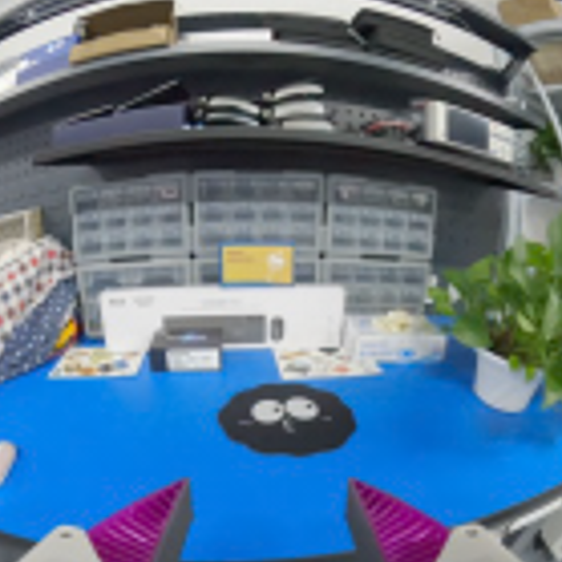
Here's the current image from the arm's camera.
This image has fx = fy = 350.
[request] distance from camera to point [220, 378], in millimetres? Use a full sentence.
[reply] The distance between the camera and point [220, 378] comes out to 654 millimeters.
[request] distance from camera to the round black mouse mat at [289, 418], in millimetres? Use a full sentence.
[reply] The distance between the camera and the round black mouse mat at [289, 418] comes out to 527 millimeters.
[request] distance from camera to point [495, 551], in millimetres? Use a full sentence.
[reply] The distance between the camera and point [495, 551] comes out to 64 millimeters.
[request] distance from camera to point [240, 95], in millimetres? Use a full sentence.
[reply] The distance between the camera and point [240, 95] comes out to 846 millimeters.
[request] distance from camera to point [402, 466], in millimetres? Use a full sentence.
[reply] The distance between the camera and point [402, 466] comes out to 419 millimeters.
